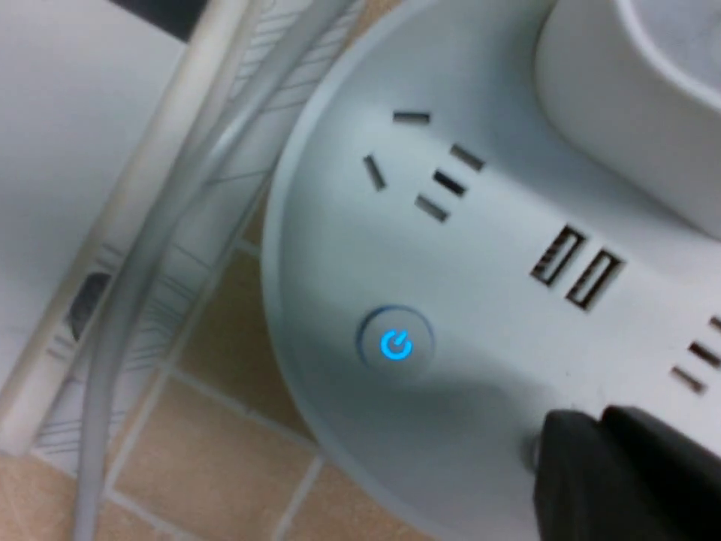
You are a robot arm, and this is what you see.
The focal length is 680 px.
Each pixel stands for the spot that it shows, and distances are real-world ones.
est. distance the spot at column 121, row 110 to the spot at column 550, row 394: 110 mm
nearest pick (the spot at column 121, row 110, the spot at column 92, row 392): the spot at column 121, row 110
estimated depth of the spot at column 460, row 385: 149 mm
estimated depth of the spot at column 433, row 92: 148 mm
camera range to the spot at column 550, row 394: 147 mm
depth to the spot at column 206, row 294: 179 mm
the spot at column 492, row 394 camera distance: 149 mm
